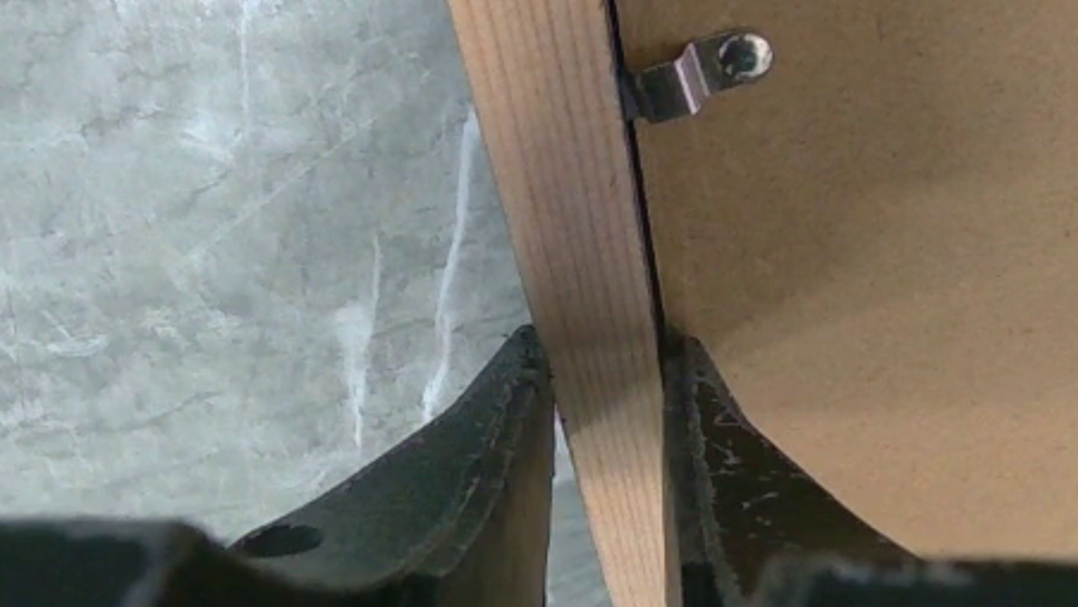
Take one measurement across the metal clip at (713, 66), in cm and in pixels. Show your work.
Physical size ≈ 1.8 cm
Opposite edges: (630, 112), (767, 38)
Apparent size = √((767 - 630)² + (112 - 38)²) = 156 px
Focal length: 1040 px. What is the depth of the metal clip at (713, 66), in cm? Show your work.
Distance = focal length · physical size / apparent size = 1040 · 1.8 / 156 = 12.0 cm
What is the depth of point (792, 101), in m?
0.126
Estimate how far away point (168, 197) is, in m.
0.135
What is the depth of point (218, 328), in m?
0.153
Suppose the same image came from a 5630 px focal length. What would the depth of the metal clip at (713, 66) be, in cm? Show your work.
Distance = focal length · physical size / apparent size = 5630 · 1.8 / 156 = 65.0 cm
